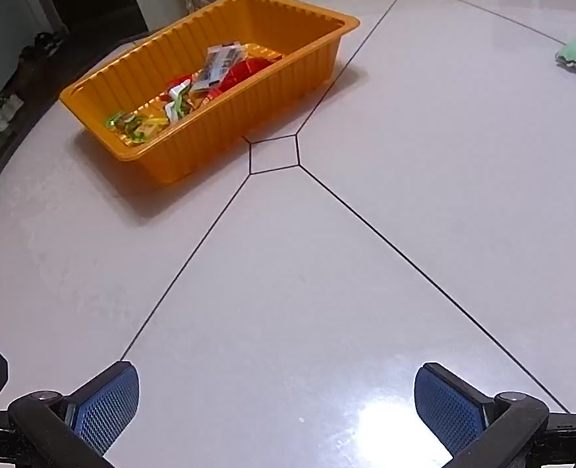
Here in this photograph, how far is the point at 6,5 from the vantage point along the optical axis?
2.410 m

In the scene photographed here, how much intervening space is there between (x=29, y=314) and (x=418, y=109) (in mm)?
407

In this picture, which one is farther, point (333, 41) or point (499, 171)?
point (333, 41)

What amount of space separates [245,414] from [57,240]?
0.885 feet

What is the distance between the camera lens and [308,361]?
311mm

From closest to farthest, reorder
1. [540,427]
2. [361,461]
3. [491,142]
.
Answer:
1. [540,427]
2. [361,461]
3. [491,142]

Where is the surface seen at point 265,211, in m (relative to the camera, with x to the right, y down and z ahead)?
(-0.019, -0.018, 0.405)

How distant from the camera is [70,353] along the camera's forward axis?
0.351m

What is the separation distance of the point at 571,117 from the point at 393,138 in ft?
0.594

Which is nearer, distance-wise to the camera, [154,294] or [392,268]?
[392,268]

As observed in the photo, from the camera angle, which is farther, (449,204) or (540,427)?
(449,204)

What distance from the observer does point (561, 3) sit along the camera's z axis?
1.837 ft

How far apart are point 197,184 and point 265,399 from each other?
0.731 feet

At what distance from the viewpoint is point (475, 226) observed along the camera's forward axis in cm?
35.2

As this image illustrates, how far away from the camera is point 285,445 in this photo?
27.6 centimetres

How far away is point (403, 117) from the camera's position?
1.475ft

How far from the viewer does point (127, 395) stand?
0.115m

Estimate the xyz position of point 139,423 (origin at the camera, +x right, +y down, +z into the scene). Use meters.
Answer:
(-0.100, 0.127, 0.303)

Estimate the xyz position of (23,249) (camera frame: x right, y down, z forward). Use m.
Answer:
(-0.266, 0.014, 0.444)

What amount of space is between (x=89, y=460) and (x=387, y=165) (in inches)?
14.81

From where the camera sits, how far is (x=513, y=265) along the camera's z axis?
1.059 ft

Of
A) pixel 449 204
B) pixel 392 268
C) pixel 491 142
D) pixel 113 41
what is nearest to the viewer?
pixel 392 268

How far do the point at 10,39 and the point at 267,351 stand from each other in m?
2.990
